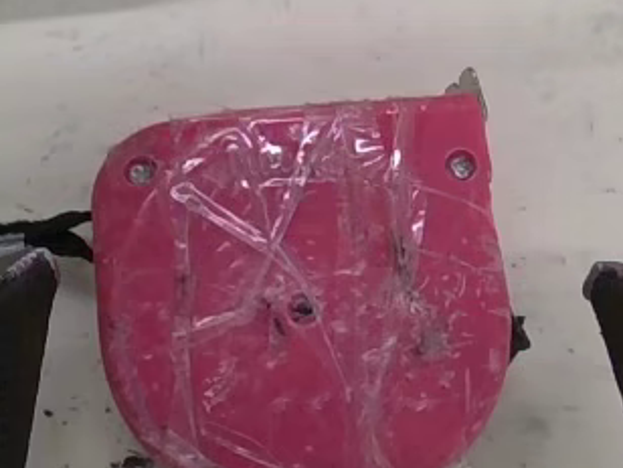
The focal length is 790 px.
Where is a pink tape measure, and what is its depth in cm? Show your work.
Pixel: (300, 270)
Endpoints: (100, 333), (505, 279)
Size in the image = sqrt((505 - 100)^2 + (333 - 279)^2) = 409 px
True size ≈ 5.2 cm
Depth = focal length * true size / size in the image = 790 * 5.2 / 409 = 10.0 cm
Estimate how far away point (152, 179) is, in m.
0.103
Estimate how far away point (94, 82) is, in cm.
12.6
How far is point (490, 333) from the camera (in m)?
0.101
